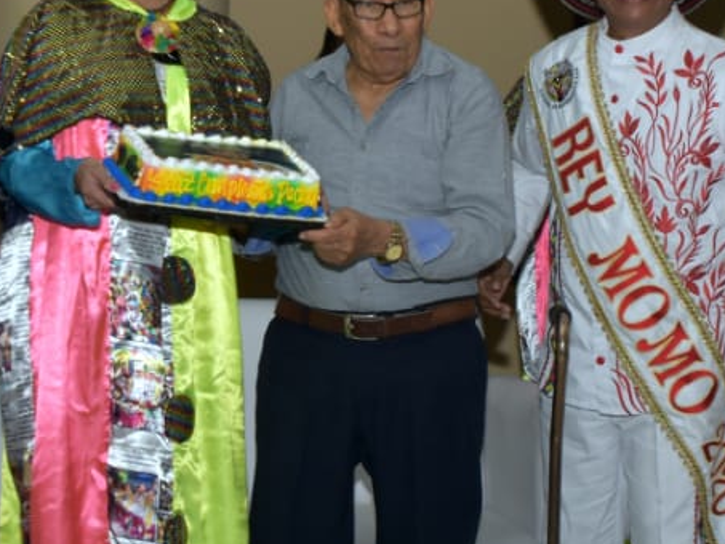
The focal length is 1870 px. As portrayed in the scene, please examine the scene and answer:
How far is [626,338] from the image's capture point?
3.18 metres

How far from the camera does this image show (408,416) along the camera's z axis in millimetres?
3092

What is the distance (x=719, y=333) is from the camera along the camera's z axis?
3207 millimetres

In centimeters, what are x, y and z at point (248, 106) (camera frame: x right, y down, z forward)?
(-19, -28, 317)

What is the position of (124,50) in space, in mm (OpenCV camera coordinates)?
(-384, -359, 3059)

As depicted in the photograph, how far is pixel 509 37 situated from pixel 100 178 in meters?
2.57

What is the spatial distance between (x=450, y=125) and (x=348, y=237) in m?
0.36

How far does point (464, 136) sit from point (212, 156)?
0.54 meters

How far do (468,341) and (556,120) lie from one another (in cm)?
43

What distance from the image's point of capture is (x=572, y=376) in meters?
3.25

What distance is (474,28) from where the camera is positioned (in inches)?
207

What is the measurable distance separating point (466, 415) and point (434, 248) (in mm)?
301

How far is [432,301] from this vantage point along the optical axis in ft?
10.3

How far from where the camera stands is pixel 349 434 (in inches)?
122

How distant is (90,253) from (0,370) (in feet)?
0.79

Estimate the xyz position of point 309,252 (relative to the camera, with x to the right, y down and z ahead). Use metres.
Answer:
(-0.09, -0.03, 3.13)

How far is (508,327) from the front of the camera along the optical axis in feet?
17.4

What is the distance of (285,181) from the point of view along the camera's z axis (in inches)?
110
